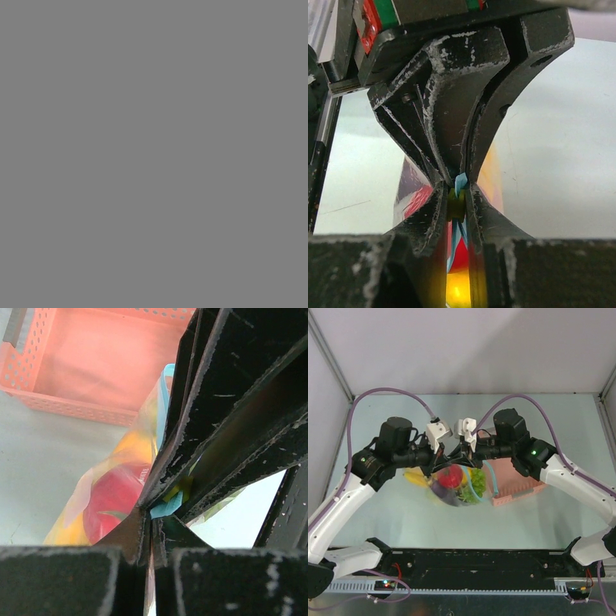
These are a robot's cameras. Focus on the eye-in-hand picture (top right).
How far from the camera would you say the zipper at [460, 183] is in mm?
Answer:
Approximately 132mm
